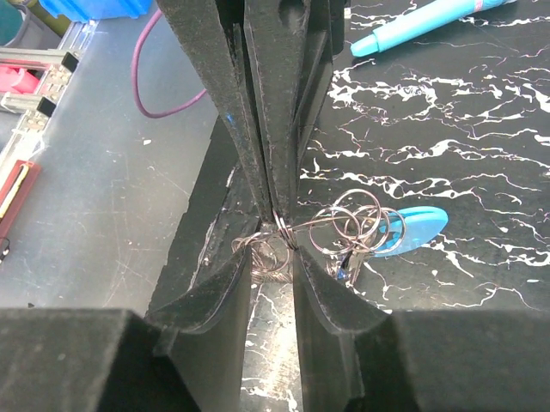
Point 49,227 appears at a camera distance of 58 cm.
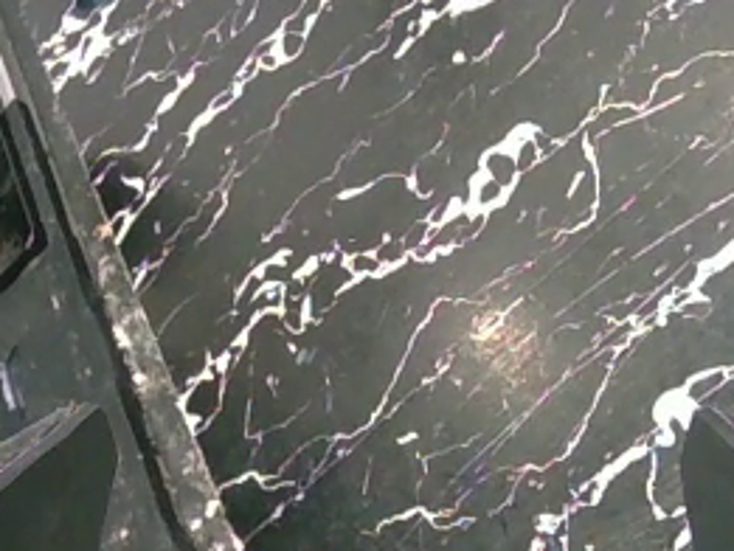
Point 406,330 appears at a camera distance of 44 cm.
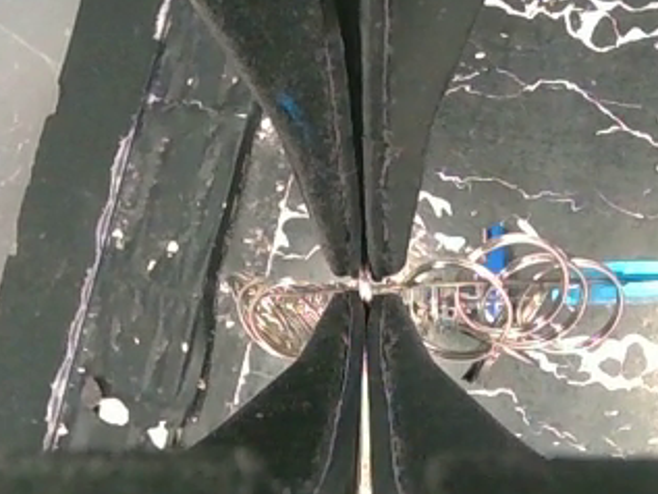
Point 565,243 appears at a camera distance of 38 cm.
